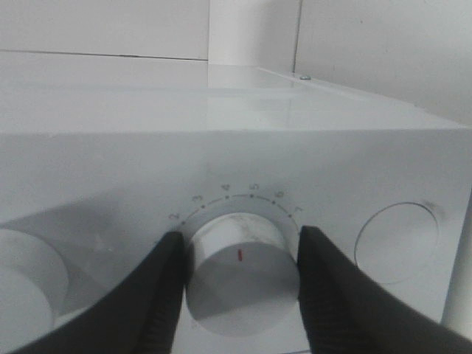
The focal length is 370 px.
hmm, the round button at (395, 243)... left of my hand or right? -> Right.
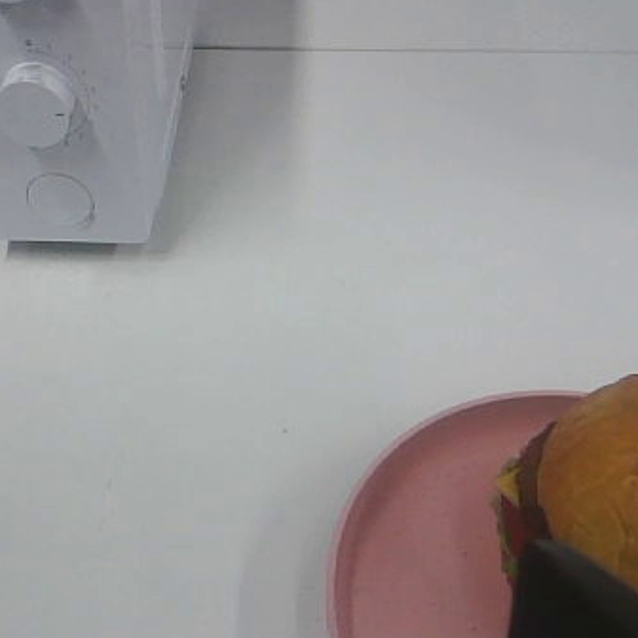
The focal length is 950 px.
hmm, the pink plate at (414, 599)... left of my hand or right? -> Right.
